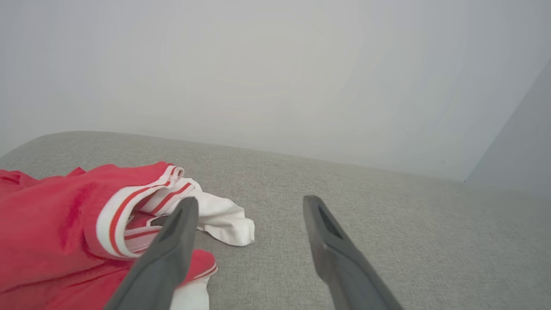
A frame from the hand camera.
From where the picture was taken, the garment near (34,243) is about 12.5 cm away.
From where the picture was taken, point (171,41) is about 52.3 cm away.
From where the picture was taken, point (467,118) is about 67.7 cm away.
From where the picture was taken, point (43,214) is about 13.7 cm away.
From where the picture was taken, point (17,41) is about 48.4 cm away.
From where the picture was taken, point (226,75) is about 56.7 cm away.
